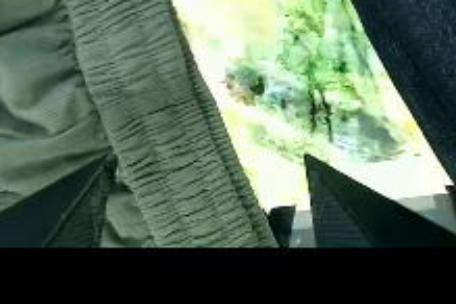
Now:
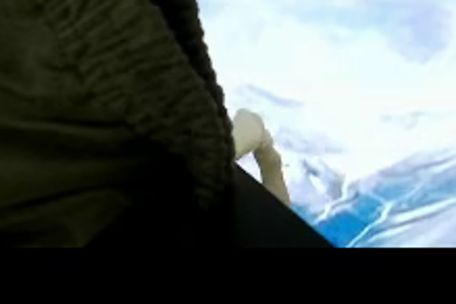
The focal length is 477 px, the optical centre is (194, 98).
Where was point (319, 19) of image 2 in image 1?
out of view
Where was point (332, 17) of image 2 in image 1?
out of view
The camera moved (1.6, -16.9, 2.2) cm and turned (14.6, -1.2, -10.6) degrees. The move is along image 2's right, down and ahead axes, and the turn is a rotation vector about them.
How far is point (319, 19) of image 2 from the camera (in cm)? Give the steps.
Same point in image 1: out of view, so can't triangulate
Depth ≈ 27.5 cm
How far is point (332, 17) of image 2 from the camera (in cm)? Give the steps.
Same point in image 1: out of view, so can't triangulate
Depth ≈ 27.4 cm
